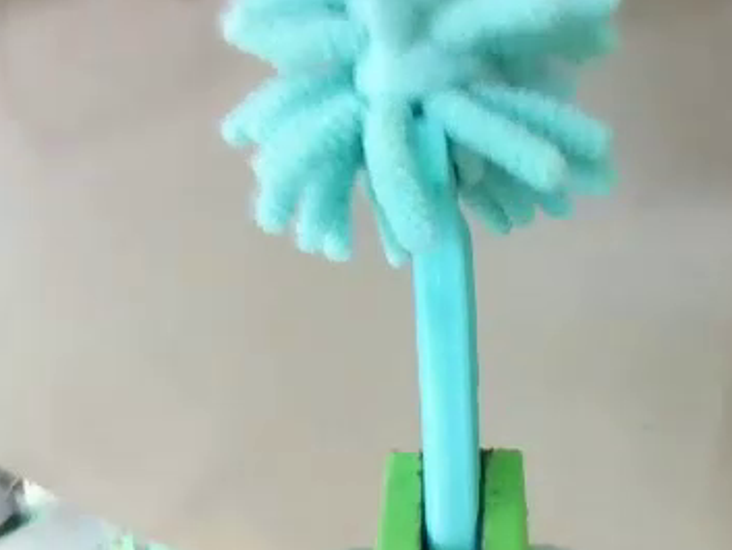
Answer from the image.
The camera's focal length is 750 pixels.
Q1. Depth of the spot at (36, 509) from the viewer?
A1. 89.5 cm

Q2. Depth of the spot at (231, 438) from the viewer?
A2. 51.7 cm

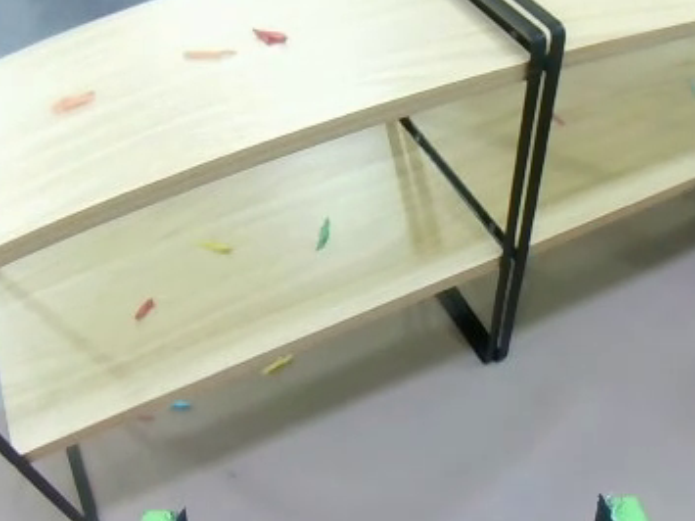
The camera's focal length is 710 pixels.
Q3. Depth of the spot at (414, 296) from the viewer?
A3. 53.0 cm

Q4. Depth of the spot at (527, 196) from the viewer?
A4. 49.1 cm

